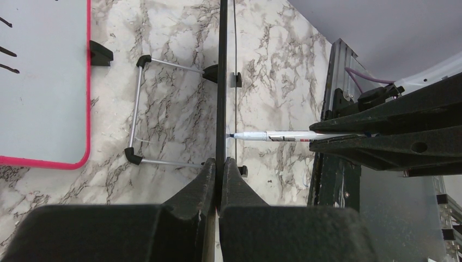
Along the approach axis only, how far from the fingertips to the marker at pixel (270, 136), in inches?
2.1 in
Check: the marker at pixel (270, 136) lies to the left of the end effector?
no
